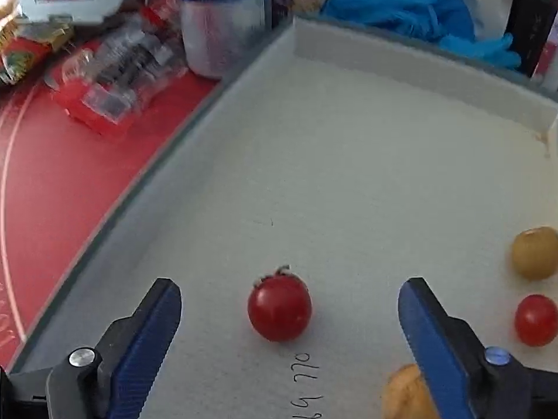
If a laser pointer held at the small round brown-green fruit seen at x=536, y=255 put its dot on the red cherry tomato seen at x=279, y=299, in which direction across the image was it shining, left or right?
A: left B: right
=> A: left
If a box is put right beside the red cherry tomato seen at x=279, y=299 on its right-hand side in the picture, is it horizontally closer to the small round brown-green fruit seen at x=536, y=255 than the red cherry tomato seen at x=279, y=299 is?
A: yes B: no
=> A: yes
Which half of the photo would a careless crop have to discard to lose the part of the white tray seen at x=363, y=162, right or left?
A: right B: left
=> A: right
